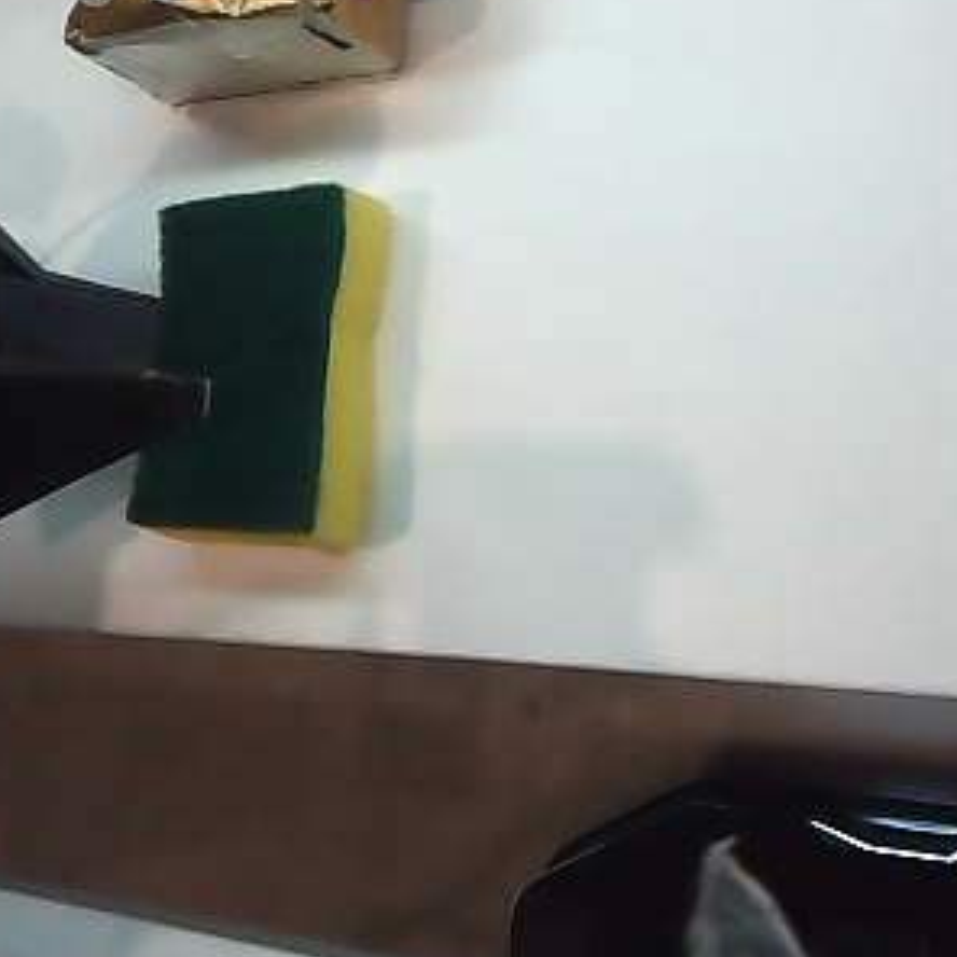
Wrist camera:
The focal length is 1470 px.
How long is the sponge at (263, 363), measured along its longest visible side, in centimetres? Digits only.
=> 10.3
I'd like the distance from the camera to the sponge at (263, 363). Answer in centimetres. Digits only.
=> 42.8
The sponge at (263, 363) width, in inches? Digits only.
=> 2.7
